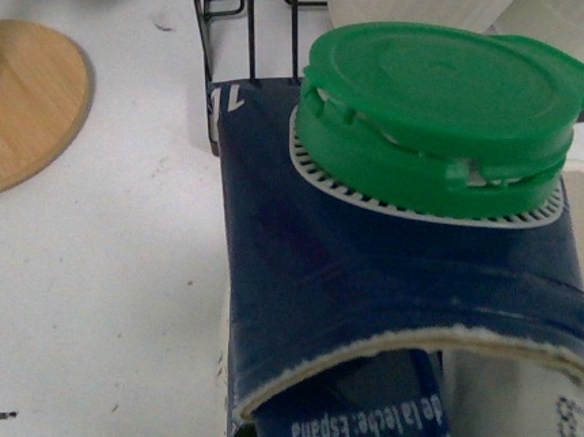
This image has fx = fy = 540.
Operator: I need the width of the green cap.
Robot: 3.8 cm
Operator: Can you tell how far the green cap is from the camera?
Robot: 7.1 cm
